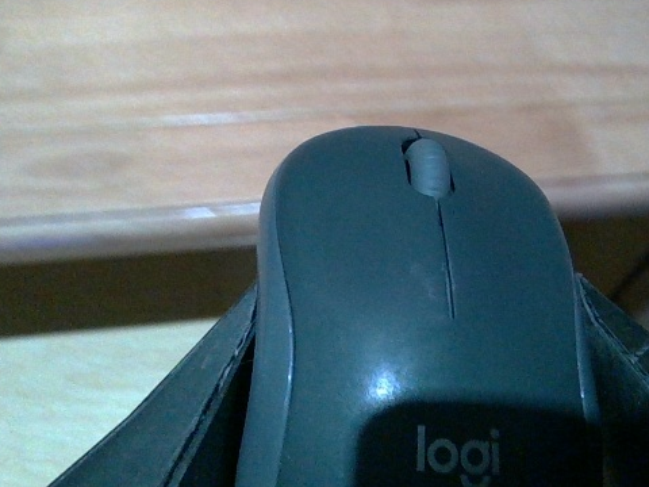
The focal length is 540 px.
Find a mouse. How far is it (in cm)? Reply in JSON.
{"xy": [421, 369], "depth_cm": 7.1}
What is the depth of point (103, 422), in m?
0.21
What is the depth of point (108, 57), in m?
0.22
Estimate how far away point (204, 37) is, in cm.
23.6
